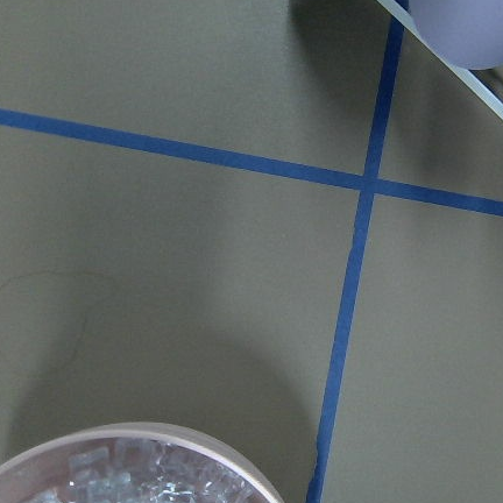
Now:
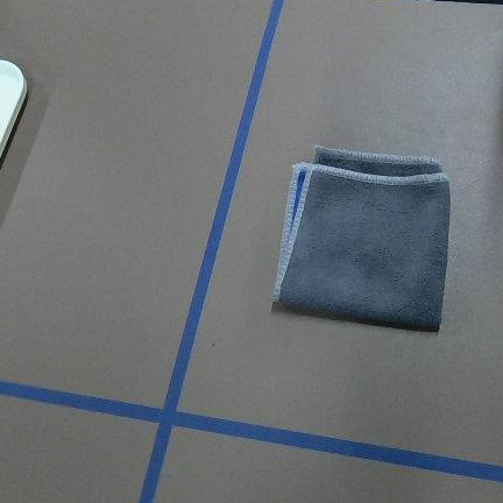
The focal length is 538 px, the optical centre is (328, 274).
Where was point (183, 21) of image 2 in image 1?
out of view
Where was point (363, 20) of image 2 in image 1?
out of view
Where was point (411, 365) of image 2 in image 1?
[30, 20]
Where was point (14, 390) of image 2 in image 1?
out of view
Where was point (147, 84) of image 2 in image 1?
out of view
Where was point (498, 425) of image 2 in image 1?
[121, 89]
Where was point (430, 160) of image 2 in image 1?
out of view
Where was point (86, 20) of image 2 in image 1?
out of view
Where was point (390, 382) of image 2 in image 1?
[5, 39]
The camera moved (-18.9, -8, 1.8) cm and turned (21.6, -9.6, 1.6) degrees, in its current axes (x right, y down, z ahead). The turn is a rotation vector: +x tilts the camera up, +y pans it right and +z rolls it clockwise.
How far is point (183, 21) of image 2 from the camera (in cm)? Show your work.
Match in image 1: out of view, so can't triangulate
Depth by eye ≈ 51.0 cm
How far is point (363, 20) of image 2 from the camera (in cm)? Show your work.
Match in image 1: out of view, so can't triangulate
Depth by eye ≈ 49.1 cm
